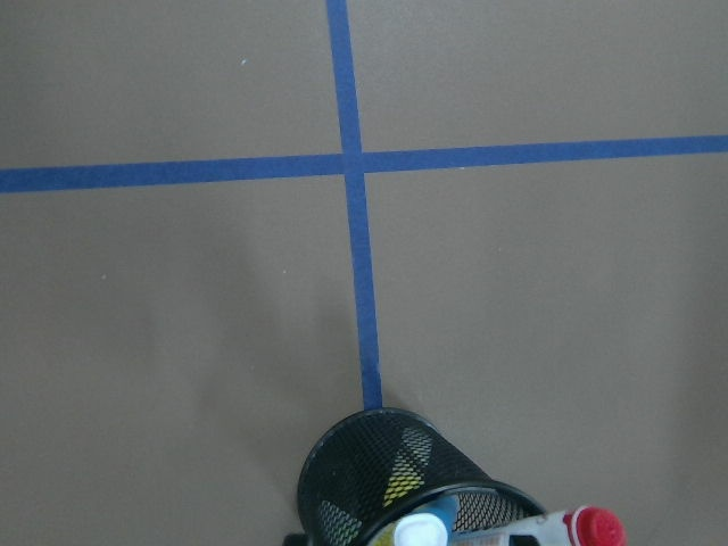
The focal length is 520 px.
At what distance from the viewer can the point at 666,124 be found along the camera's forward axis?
30.2 cm

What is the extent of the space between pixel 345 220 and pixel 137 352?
0.377 ft

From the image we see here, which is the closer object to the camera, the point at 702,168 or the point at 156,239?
the point at 156,239

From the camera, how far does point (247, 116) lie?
0.246 metres

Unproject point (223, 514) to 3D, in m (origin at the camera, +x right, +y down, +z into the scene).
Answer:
(-0.068, 0.117, 0.253)

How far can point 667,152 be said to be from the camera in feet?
0.994

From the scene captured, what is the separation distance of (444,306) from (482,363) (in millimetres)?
39

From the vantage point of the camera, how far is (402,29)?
0.859 feet

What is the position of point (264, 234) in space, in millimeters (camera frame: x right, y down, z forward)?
(-48, -17, 251)

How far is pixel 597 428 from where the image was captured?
302 mm

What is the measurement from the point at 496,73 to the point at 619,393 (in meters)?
0.193

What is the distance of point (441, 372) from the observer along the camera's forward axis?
276 millimetres

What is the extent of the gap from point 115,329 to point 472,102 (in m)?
0.207

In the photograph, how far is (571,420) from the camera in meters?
0.297

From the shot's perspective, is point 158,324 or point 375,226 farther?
point 375,226

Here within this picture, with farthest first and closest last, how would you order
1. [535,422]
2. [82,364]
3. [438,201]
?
[535,422], [438,201], [82,364]

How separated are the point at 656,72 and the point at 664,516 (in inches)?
10.38

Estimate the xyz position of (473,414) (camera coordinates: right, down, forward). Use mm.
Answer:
(59, 77, 282)

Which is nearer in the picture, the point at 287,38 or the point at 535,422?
the point at 287,38

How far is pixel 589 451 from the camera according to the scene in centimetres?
30.1

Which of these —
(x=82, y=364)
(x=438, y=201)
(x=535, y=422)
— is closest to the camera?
(x=82, y=364)

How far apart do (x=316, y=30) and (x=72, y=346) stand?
18.5 cm

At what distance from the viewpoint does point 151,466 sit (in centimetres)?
24.4
